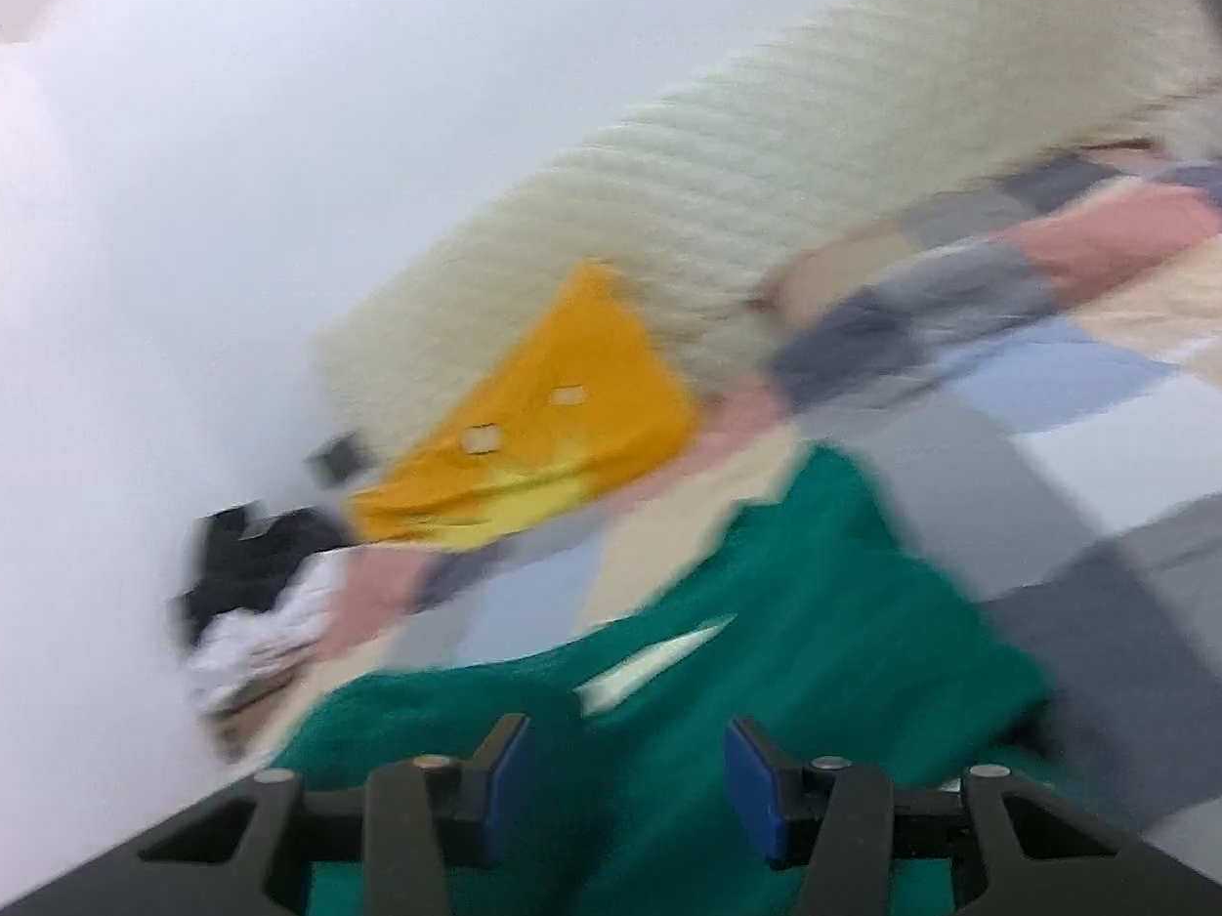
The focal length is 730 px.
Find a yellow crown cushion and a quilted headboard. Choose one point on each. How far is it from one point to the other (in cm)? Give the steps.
Yellow crown cushion: at (583, 410), depth: about 99.9 cm
Quilted headboard: at (942, 79), depth: about 83.4 cm
Difference across the image: about 73.4 cm
Depth difference = 99.9 - 83.4 = 16.5 cm
Total distance = sqrt(difference across the image^2 + depth difference^2) = sqrt(73.4^2 + 16.5^2) = 75.2 cm
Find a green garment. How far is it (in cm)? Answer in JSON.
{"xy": [849, 647], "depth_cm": 25.1}
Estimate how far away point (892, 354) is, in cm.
70.2
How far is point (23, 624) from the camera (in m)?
0.957
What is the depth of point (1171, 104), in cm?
72.7
